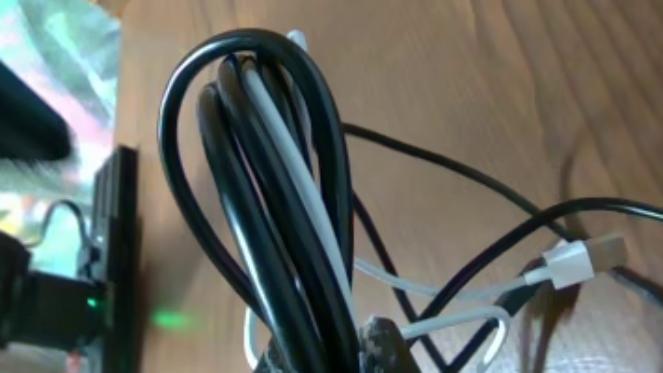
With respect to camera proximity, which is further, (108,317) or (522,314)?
(108,317)

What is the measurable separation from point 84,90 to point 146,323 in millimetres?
656

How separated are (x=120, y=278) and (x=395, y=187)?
32.1 centimetres

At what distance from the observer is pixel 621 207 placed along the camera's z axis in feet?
0.804

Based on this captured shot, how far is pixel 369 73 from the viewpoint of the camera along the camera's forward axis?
0.402 m

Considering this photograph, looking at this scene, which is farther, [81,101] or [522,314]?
[81,101]

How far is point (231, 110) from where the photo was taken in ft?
0.295

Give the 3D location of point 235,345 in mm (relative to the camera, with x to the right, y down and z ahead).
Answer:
(-65, 108, 413)

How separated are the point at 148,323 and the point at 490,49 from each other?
14.31 inches

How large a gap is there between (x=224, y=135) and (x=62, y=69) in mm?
1035

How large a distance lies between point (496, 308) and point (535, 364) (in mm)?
27

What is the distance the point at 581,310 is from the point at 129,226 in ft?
1.527

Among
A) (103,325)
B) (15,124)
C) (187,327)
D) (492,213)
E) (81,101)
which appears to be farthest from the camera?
(81,101)

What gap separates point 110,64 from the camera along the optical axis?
101.3 centimetres

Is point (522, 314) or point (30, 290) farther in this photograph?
point (30, 290)

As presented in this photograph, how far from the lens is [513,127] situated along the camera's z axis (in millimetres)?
299

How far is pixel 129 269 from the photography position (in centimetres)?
56.6

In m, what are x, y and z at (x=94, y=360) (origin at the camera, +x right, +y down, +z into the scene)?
(-0.199, 0.145, 0.504)

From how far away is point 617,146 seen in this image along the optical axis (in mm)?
256

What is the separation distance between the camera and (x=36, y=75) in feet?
3.296

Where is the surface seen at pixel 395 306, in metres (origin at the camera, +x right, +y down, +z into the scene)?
(0.033, 0.062, 0.318)

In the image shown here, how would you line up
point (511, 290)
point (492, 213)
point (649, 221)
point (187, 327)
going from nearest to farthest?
point (649, 221) < point (511, 290) < point (492, 213) < point (187, 327)

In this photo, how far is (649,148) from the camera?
246 mm
